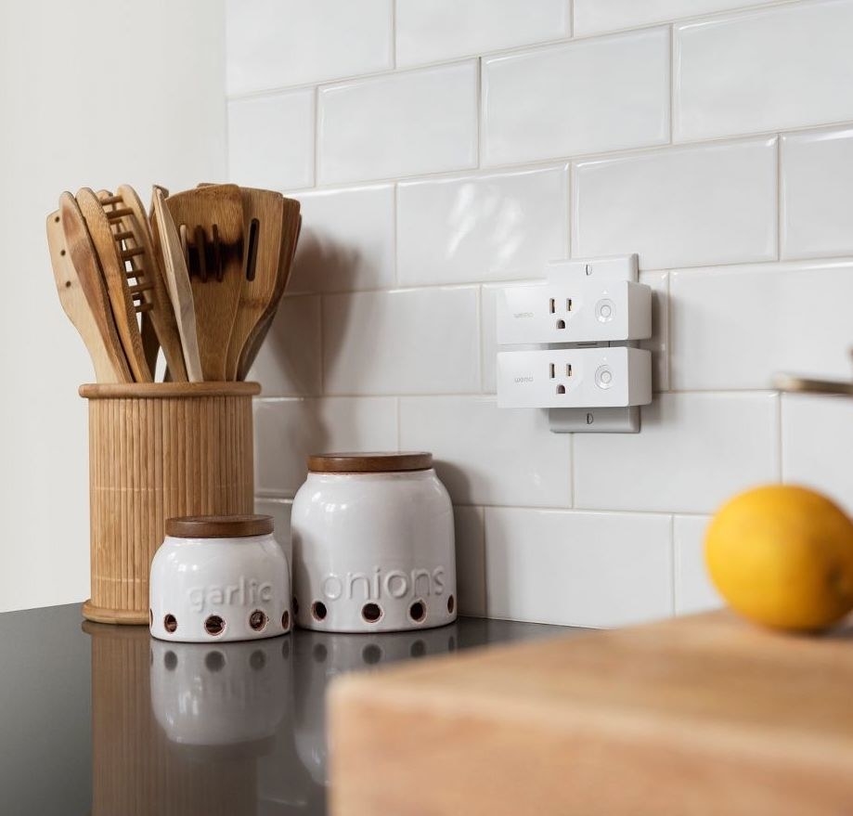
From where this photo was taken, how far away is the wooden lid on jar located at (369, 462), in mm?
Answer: 1240 mm or so.
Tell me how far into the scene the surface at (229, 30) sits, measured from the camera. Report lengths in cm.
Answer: 142.7 cm from the camera.
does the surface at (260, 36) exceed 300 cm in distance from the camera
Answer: no
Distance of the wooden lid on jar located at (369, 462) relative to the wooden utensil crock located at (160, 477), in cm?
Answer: Around 15.6 cm.
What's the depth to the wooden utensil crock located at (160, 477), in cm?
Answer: Roughly 128.1 cm from the viewpoint.
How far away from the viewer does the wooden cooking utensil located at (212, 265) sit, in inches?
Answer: I'd say 51.5 in.
